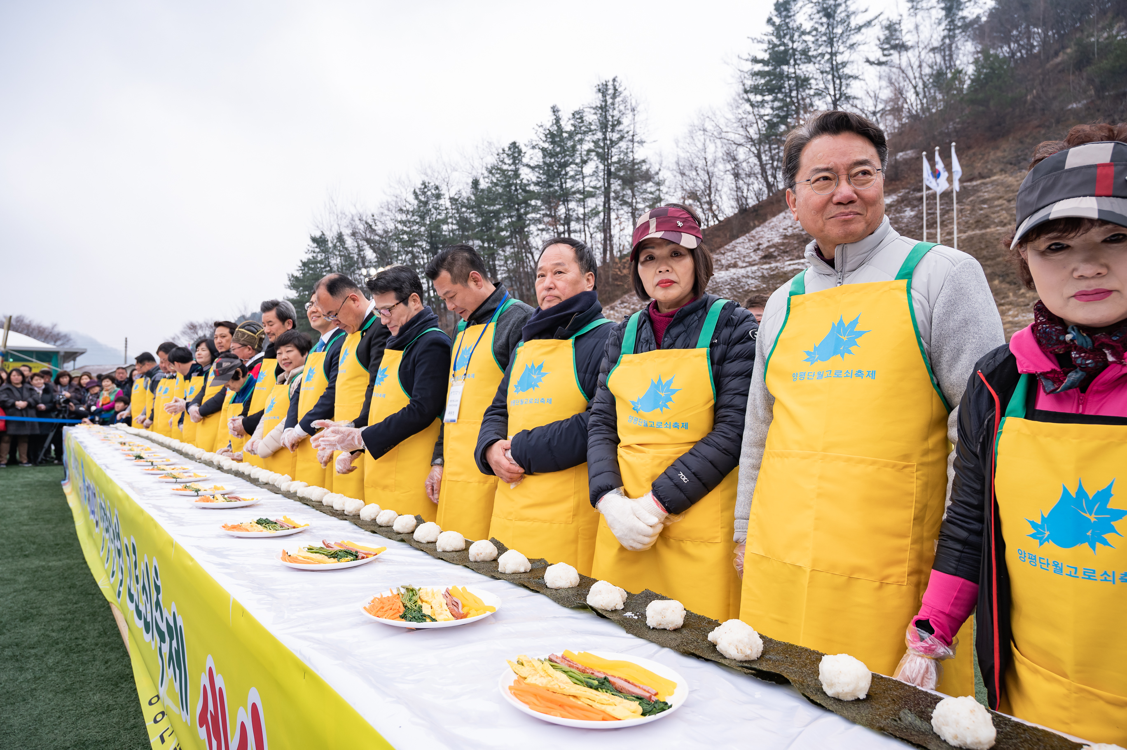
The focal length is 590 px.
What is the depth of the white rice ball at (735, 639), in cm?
105.0
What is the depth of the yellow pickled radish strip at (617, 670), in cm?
94.6
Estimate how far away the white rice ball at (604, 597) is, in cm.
131.0
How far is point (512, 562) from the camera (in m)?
1.603
